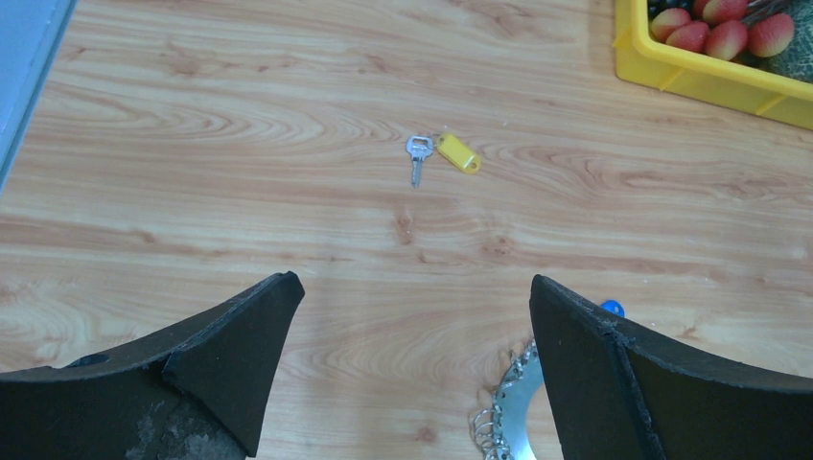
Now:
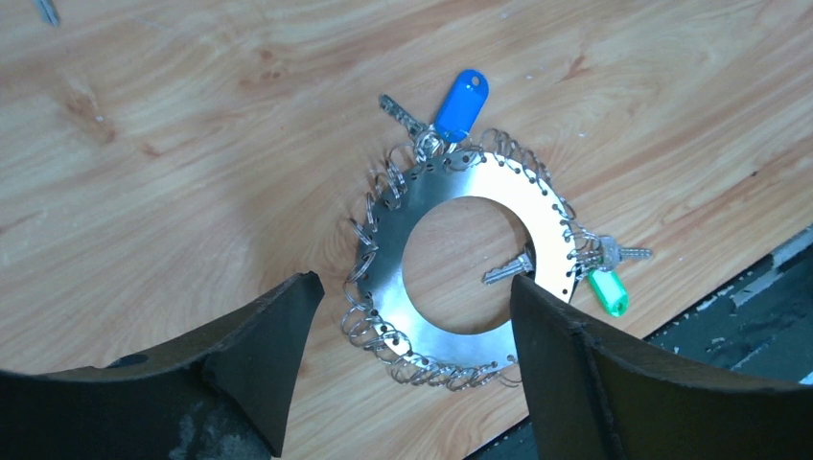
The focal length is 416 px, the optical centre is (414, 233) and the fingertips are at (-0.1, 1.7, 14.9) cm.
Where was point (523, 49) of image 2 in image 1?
[653, 305]
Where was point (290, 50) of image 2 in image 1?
[515, 244]
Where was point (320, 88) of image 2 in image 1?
[523, 270]
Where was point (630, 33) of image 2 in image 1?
[734, 330]
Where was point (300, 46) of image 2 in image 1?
[521, 245]
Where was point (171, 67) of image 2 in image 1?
[454, 225]
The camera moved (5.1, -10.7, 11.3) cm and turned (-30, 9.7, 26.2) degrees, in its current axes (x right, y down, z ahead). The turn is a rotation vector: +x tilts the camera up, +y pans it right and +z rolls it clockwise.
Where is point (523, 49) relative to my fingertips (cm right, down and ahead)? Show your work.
In image 1: (653, 305)
Lens distortion: small
Without the rotation = (653, 305) rotated by (30, -9.7, -26.2) degrees = (545, -14)
Disparity in y = -14 − 49 = -63 px
Pixels from centre = -14 − 233 = -247 px
Depth = (focal length × move down − pixels from centre × move ahead) ÷ disparity = (416 × (-10.7) − (-247) × 11.3) ÷ (-63) = (-4451.2 − (-2791.1)) ÷ (-63) = -1660.1 ÷ (-63) = 26.4 cm
Right of the camera ≈ 7.0 cm
Down from the camera ≈ -11.8 cm
From the fingertips = (right, down, depth) − fingertips = (7.0, -11.8, 26.4) − (-0.1, 1.7, 14.9) = (7.1, -13.5, 11.5) cm
Between the fingers? no
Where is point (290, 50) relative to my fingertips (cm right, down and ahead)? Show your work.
In image 1: (515, 244)
Lens distortion: small
Without the rotation = (515, 244) rotated by (30, -9.7, -26.2) degrees = (393, -20)
Disparity in x = 393 − 290 = 103 px
Pixels from centre = 393 − 414 = -21 px
Depth = (focal length × move right − pixels from centre × move ahead) ÷ disparity = (416 × 5.1 − (-21) × 11.3) ÷ 103 = (2121.6 − (-237.3)) ÷ 103 = 2358.9 ÷ 103 = 22.9 cm
Right of the camera = (x − centre x) × depth ÷ focal length = (290 − 414) × 22.9 ÷ 416 = -6.8 cm
Down from the camera = (y − centre y) × depth ÷ focal length = (50 − 233) × 22.9 ÷ 416 = -10.1 cm
From the fingertips = (right, down, depth) − fingertips = (-6.8, -10.1, 22.9) − (-0.1, 1.7, 14.9) = (-6.7, -11.8, 8.0) cm
Between the fingers? no
